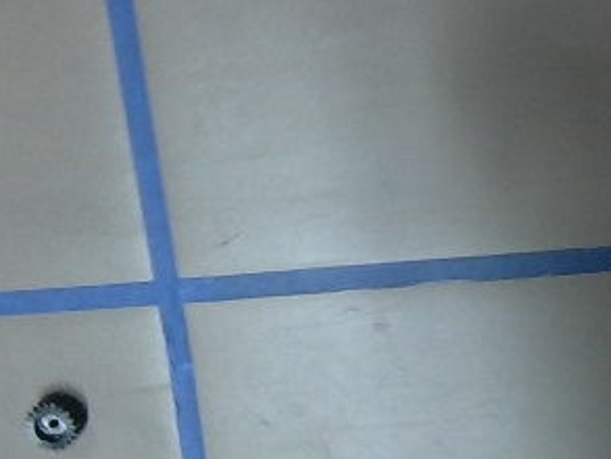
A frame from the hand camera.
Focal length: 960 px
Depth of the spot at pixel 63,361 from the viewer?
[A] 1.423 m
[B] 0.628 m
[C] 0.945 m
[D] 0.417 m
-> [D]
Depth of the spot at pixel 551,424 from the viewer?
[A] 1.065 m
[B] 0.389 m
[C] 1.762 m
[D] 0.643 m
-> [B]
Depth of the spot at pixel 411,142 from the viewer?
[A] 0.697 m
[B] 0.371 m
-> [B]
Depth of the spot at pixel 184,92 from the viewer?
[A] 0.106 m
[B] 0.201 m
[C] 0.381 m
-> [C]
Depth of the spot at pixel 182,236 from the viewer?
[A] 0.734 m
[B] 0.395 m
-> [B]
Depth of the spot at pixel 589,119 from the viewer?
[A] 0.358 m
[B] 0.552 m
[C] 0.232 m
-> [A]
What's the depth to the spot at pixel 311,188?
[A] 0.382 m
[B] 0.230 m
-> [A]
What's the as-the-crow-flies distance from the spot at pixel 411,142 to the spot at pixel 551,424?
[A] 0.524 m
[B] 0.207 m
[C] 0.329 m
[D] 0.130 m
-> [D]
